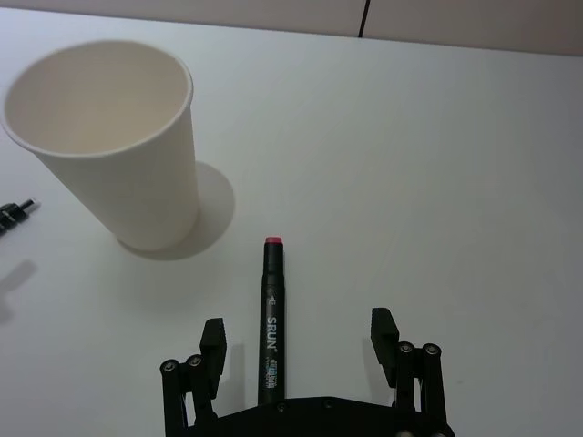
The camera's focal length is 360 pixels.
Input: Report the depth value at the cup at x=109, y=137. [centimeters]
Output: 23.2 centimeters
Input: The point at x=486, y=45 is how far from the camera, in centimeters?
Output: 43.4 centimeters
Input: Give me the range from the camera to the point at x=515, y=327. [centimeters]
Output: 25.9 centimeters
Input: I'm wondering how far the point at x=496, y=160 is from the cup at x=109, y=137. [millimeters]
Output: 335 millimeters
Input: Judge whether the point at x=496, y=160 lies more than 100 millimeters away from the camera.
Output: Yes
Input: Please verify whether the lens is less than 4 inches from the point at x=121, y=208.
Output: No
